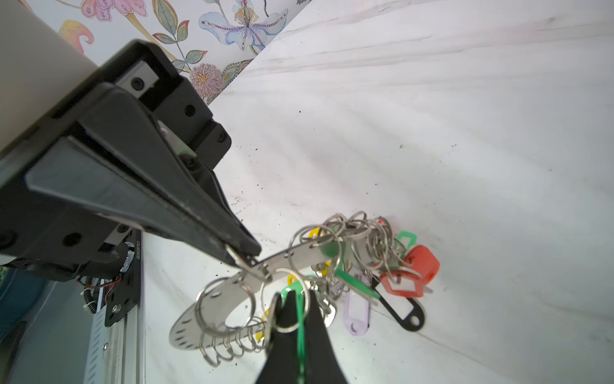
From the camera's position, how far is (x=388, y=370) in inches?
6.63

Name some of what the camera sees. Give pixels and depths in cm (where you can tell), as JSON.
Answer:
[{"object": "keys", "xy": [327, 310]}, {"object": "keyring", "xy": [185, 327]}, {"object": "red tag", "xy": [422, 266]}, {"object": "split rings", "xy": [365, 229]}, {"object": "black tag", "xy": [402, 309], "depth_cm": 18.2}]

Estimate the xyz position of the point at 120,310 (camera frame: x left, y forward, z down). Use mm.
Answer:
(290, 348, 197)

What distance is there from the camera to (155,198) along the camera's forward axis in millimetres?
75

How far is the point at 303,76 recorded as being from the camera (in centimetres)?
42.2

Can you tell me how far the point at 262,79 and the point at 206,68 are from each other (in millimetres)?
203

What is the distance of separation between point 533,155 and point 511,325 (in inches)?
5.26

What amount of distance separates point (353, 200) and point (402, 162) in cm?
6.8

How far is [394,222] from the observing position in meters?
0.217

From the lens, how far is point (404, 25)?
0.346m

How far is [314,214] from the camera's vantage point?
10.46 inches

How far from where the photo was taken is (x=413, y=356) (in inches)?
6.52

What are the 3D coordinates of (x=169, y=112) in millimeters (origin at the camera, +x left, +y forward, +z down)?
(71, 118, -35)

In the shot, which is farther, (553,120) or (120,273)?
(120,273)

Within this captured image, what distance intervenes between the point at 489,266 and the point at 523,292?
2.2 centimetres

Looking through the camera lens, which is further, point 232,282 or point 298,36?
point 298,36

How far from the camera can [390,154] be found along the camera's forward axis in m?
0.254

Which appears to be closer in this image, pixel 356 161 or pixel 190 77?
pixel 356 161
